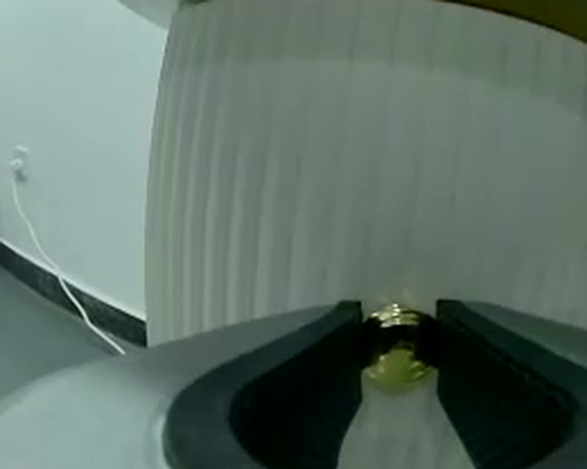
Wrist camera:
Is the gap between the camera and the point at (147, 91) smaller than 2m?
Yes
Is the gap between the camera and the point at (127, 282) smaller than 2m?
Yes
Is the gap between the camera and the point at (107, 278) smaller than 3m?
Yes
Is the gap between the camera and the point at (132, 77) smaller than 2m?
Yes
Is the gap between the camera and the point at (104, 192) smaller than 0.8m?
No
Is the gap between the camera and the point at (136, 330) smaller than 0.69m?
No
